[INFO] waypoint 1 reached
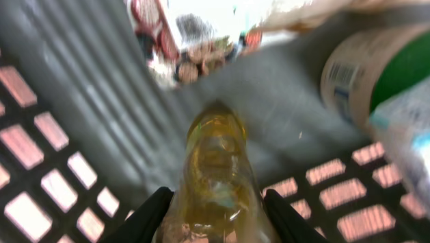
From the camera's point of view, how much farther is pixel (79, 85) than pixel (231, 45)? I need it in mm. About 31 mm.
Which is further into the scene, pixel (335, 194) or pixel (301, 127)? Pixel (301, 127).
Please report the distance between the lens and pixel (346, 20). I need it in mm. About 150 mm.
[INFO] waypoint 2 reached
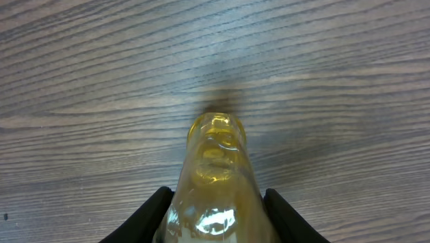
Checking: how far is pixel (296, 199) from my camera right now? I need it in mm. About 236 mm.
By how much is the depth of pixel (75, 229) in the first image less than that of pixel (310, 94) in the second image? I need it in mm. 70 mm.
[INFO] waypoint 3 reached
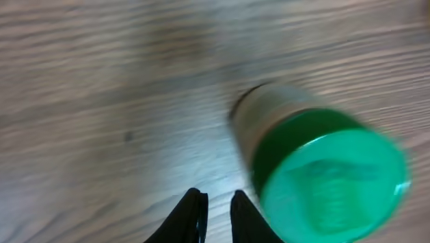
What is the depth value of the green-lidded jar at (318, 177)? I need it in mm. About 85 mm.
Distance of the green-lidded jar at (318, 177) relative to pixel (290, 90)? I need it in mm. About 78 mm.
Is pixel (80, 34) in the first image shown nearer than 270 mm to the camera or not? Yep.
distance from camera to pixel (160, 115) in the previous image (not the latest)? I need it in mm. About 222 mm.
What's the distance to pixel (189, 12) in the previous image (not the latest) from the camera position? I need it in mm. About 202 mm.
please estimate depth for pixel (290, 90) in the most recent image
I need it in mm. About 149 mm.
